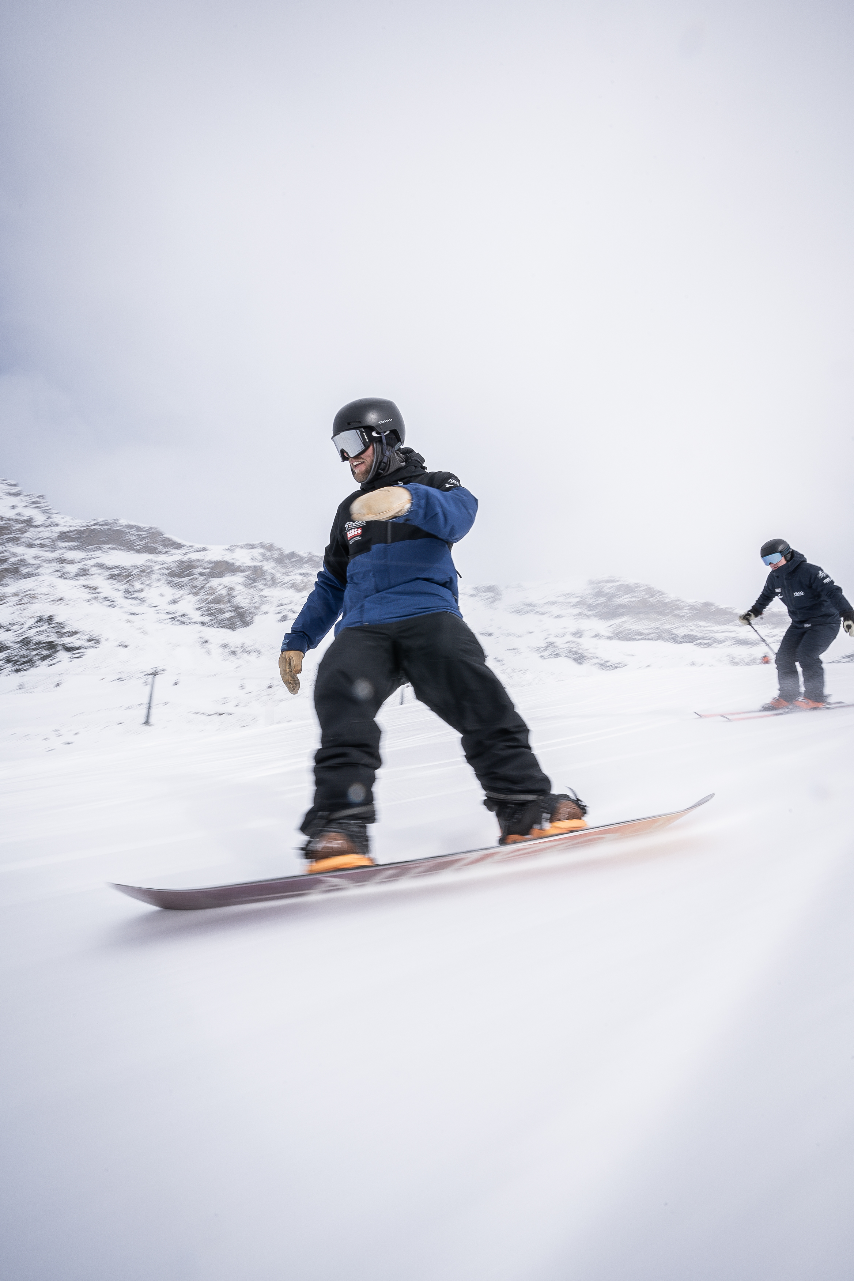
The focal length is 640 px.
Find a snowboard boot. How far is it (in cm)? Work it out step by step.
Location: (537, 816)
Endpoints: (498, 819), (586, 811)
Size in pixels = sqrt((586 - 498)**2 + (819 - 811)**2) = 88 px
Physical size ~ 25.1 cm
Distance from the camera = focal length * physical size / size in pixels = 640 * 25.1 / 88 = 182.5 cm
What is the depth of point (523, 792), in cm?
181.9
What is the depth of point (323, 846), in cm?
161.2
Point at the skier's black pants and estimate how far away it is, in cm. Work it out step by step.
Location: (435, 686)
Endpoints: (315, 706), (520, 716)
Size in pixels = sqrt((520 - 315)**2 + (716 - 706)**2) = 205 px
Physical size ~ 61.8 cm
Distance from the camera = focal length * physical size / size in pixels = 640 * 61.8 / 205 = 192.9 cm
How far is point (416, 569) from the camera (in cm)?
212.4
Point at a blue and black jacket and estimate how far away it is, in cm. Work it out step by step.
Location: (389, 559)
Endpoints: (300, 648), (461, 487)
Size in pixels = sqrt((461 - 300)**2 + (648 - 487)**2) = 228 px
Physical size ~ 76.5 cm
Distance from the camera = focal length * physical size / size in pixels = 640 * 76.5 / 228 = 214.7 cm
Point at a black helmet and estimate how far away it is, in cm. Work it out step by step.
Location: (367, 431)
Endpoints: (336, 446), (400, 414)
Size in pixels = sqrt((400 - 336)**2 + (446 - 414)**2) = 72 px
Physical size ~ 25.8 cm
Distance from the camera = focal length * physical size / size in pixels = 640 * 25.8 / 72 = 229.3 cm
